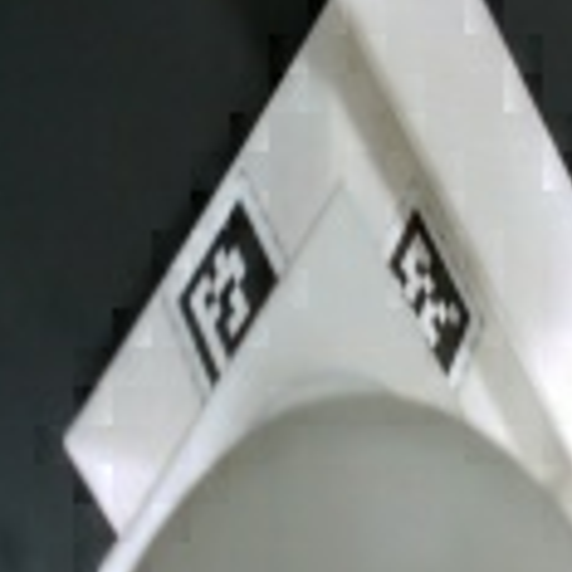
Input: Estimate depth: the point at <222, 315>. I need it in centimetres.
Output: 17.3 centimetres
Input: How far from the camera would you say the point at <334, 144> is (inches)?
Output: 6.8 inches
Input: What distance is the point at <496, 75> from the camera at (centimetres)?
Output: 15.6 centimetres
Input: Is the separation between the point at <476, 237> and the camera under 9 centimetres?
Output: nope
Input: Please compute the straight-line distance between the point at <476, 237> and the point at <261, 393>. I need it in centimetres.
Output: 5.6 centimetres
